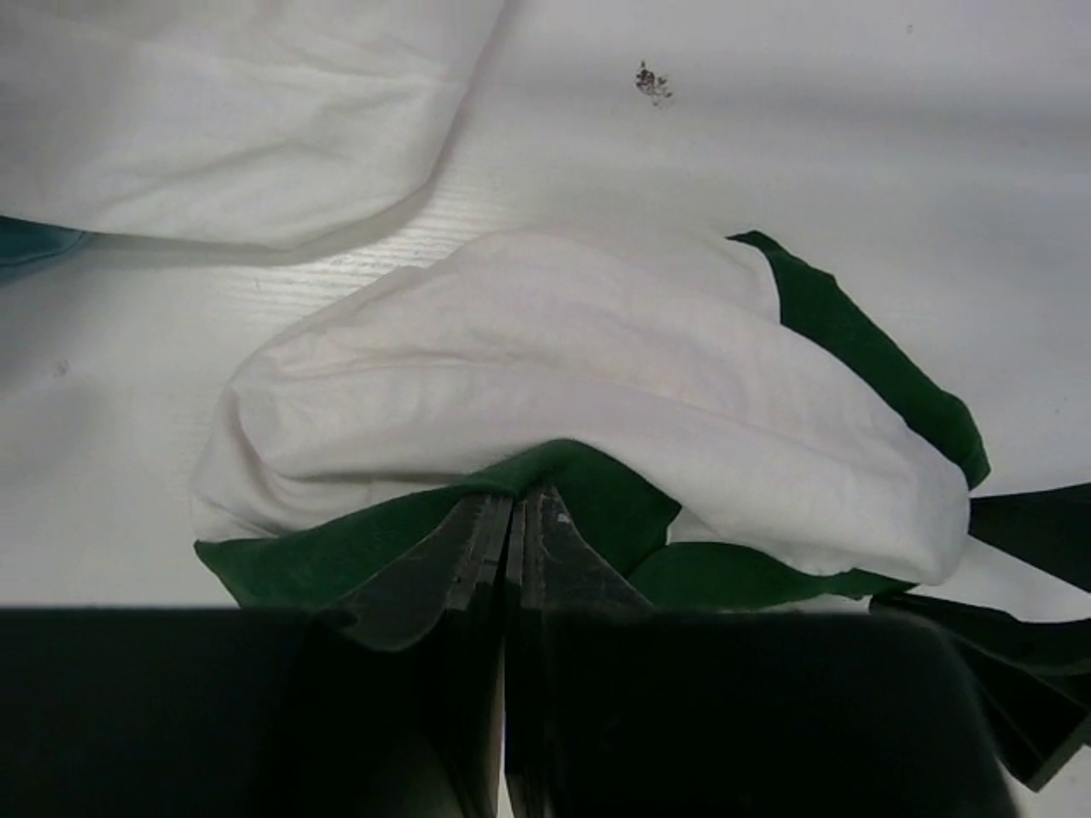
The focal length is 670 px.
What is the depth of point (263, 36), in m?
0.251
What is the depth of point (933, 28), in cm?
33.6
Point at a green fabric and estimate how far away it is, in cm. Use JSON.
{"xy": [831, 311], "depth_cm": 28.2}
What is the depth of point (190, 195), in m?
0.262
